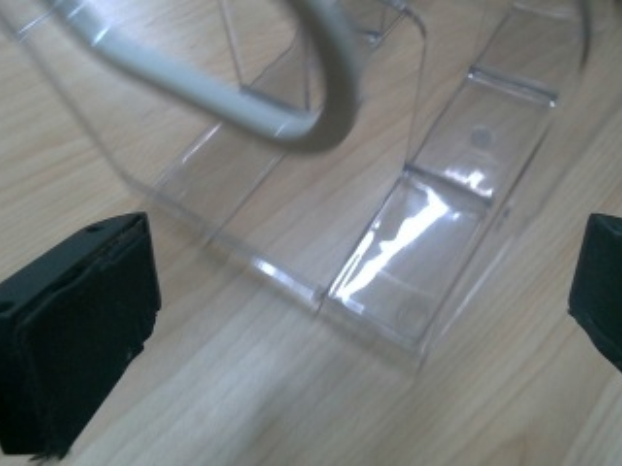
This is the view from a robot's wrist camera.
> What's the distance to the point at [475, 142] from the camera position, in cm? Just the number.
20.5
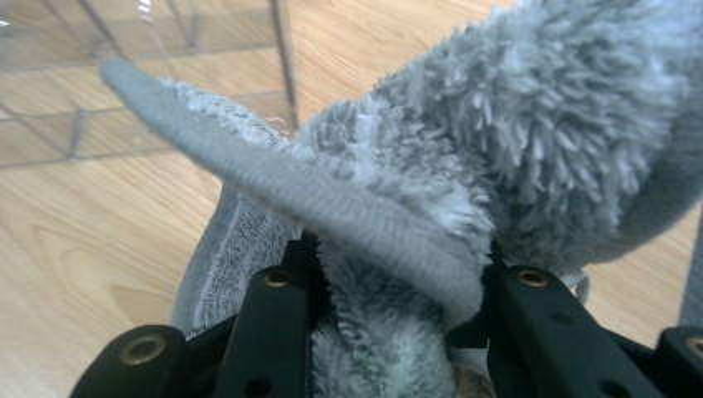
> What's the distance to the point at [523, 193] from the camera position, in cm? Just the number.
7.6
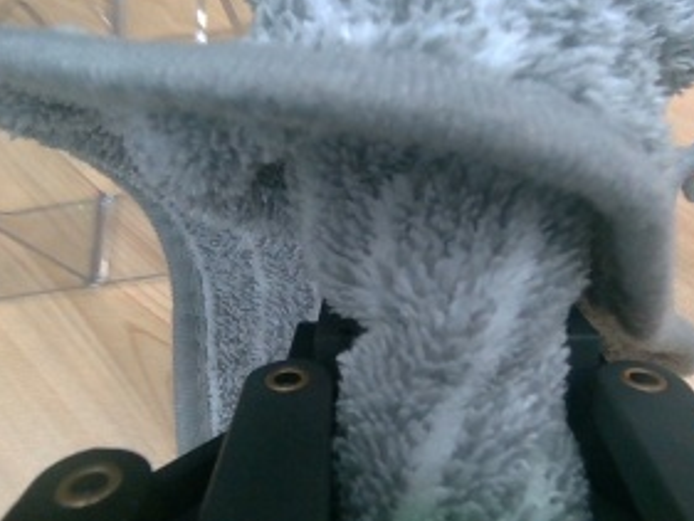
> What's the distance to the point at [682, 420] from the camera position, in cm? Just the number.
6.2
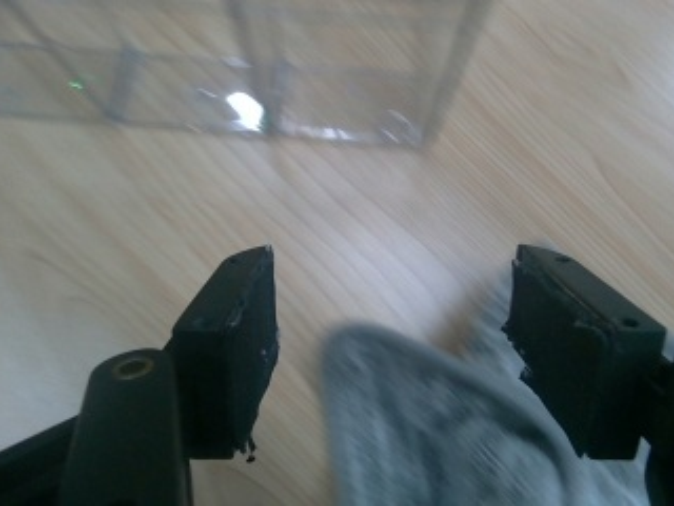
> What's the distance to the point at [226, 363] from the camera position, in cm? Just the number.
6.9
